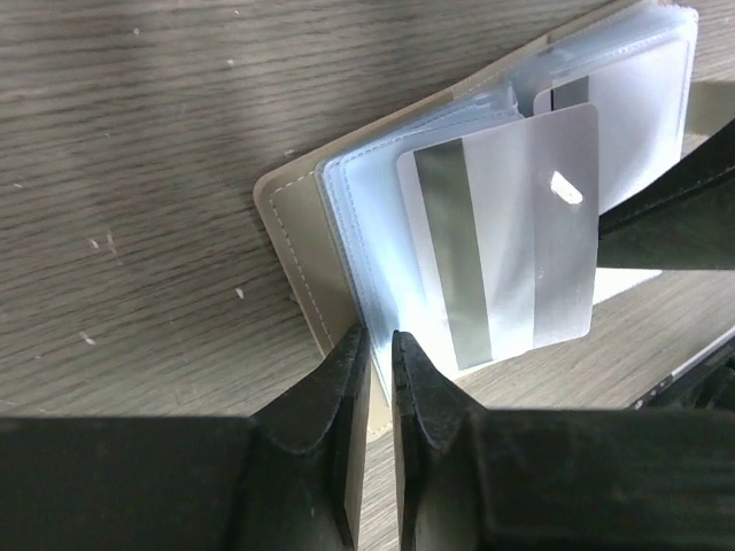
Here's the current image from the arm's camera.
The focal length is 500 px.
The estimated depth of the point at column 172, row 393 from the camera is 12.7 cm.
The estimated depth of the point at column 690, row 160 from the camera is 11.8 cm.
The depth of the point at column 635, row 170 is 15.6 cm.
